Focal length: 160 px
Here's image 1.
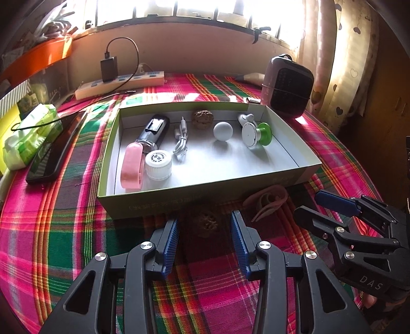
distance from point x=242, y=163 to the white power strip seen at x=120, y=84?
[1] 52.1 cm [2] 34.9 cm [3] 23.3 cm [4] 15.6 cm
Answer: [2]
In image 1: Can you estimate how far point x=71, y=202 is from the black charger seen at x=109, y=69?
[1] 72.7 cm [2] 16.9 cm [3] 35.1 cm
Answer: [3]
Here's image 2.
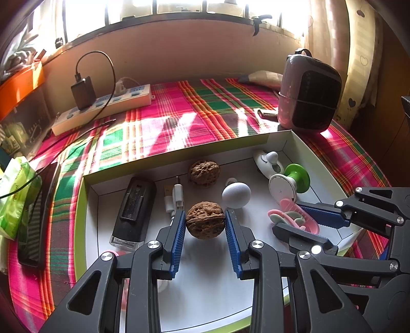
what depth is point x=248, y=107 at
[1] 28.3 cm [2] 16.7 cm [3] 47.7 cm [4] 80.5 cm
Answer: [1]
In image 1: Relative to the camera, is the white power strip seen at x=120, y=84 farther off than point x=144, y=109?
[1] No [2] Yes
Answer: [2]
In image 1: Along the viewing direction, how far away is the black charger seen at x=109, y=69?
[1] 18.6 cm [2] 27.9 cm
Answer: [2]
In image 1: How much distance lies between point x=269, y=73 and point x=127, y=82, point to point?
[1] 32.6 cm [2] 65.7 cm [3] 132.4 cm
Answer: [1]
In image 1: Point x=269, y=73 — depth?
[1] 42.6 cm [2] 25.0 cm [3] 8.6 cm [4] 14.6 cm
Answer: [2]
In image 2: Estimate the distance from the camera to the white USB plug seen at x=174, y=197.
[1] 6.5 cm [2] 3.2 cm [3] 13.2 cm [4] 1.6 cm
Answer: [3]
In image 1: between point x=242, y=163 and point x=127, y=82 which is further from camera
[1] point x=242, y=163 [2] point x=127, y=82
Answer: [2]
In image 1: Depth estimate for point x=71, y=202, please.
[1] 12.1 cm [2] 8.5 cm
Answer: [1]
